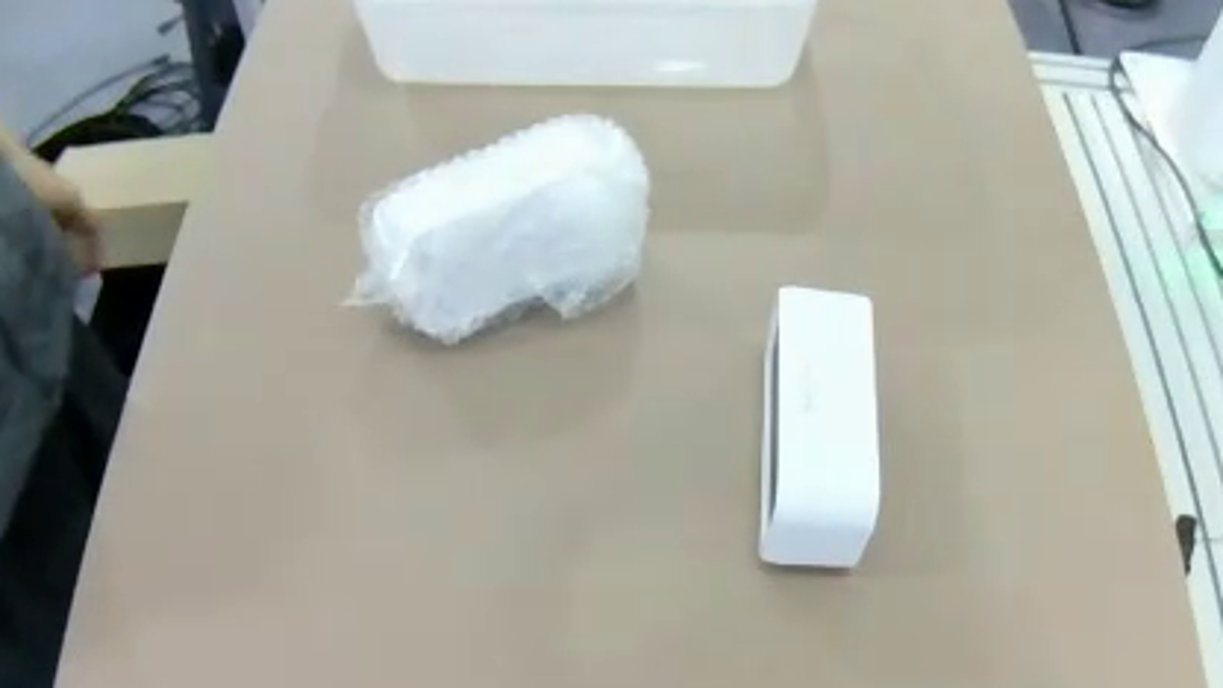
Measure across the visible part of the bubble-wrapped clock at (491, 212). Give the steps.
True span: about 9.1 cm
Endpoints: (471, 151), (523, 308)
Span in the image = sqrt((523 - 471)^2 + (308 - 151)^2) = 165 px
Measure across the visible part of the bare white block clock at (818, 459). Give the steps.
True span: about 14.1 cm
Endpoints: (818, 289), (818, 568)
Span in the image = 568 - 289 = 279 px
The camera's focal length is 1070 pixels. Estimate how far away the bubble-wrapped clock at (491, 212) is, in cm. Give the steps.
Depth = focal length * true span / span in the image = 1070 * 9.1 / 165 = 59.0 cm
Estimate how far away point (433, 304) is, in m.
0.564
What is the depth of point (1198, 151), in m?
0.843
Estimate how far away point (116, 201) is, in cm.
157.1
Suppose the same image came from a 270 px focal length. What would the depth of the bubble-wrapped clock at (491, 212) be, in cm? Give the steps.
Depth = focal length * true span / span in the image = 270 * 9.1 / 165 = 14.9 cm
